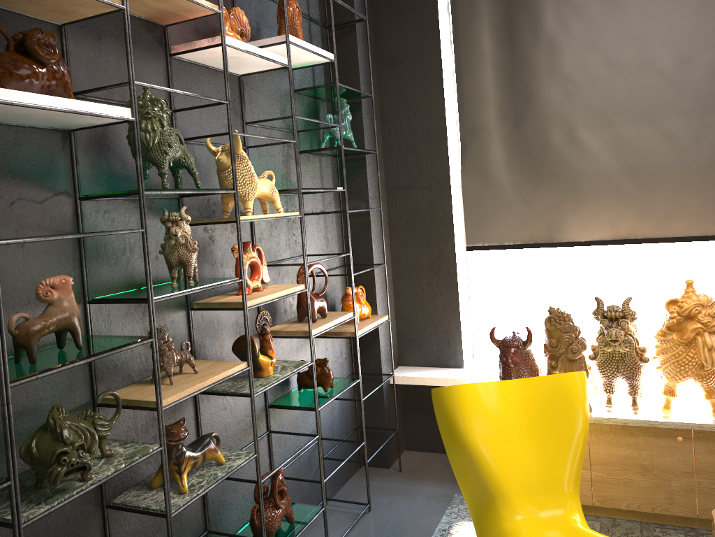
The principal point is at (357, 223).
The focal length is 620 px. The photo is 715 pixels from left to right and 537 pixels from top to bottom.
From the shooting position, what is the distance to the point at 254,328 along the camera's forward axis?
2878 millimetres

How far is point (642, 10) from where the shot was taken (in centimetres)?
339

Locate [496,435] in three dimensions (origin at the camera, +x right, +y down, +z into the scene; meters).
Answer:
(0.55, 0.84, 2.44)

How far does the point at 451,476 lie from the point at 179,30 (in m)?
2.85

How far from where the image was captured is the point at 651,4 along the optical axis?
337 centimetres

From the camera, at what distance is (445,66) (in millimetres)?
3903

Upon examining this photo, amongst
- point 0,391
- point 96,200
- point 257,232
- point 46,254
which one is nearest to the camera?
point 0,391

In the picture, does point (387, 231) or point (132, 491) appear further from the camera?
point (387, 231)

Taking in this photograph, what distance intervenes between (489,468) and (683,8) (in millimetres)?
2605

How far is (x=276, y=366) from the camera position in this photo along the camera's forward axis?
2774mm

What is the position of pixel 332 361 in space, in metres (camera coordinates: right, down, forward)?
(-0.14, 0.80, 3.60)

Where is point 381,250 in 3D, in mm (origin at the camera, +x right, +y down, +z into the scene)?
(152, 171, 3909)

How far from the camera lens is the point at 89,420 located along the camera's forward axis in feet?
5.87

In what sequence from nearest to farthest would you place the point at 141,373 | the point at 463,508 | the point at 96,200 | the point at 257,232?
the point at 96,200
the point at 141,373
the point at 257,232
the point at 463,508

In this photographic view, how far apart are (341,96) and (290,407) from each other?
1.79 meters

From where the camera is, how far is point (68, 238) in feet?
5.35

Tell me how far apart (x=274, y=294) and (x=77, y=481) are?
1.06 metres

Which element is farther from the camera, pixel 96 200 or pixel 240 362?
pixel 240 362

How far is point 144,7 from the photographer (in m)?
2.20

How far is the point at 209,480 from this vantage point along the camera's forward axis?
84.0 inches

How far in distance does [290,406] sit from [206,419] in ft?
1.60

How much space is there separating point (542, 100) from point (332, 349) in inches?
74.7

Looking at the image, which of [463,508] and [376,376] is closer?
[463,508]
